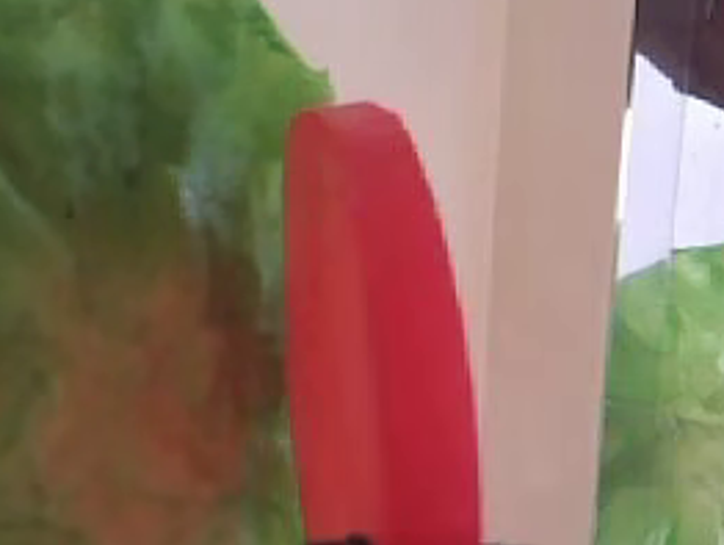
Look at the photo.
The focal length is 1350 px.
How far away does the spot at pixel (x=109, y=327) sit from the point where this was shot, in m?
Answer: 0.164
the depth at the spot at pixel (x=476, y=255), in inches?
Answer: 10.9
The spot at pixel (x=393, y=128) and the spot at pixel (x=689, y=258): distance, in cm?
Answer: 20.4
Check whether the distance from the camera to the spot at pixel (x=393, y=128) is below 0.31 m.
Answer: yep
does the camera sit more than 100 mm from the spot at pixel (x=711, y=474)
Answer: yep
